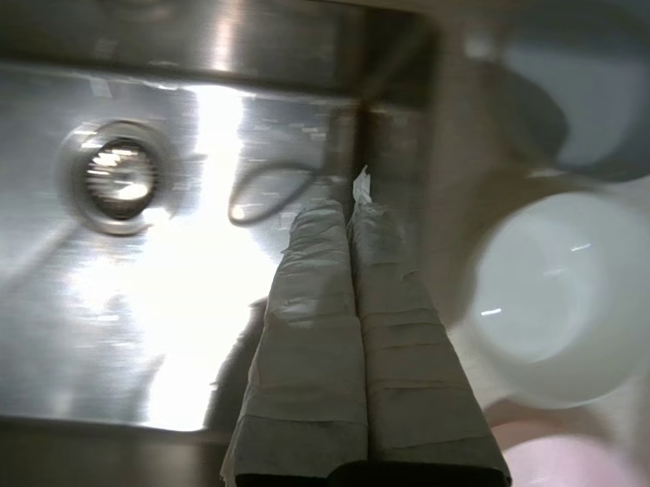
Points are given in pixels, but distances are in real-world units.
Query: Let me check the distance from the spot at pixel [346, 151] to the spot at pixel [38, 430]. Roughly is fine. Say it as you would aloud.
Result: Forty-three centimetres
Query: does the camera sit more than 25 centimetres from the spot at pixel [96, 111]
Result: Yes
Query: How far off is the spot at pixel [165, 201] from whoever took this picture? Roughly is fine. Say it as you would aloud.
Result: Fifty centimetres
